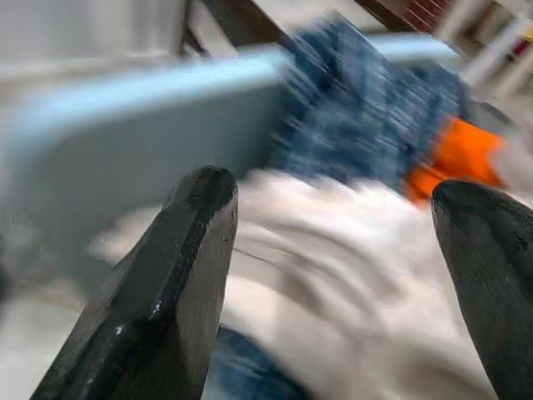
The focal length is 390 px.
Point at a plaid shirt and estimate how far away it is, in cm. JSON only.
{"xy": [362, 117], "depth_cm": 23.0}
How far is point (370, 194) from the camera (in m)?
0.202
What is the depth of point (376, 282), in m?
0.150
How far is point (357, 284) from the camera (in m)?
0.152
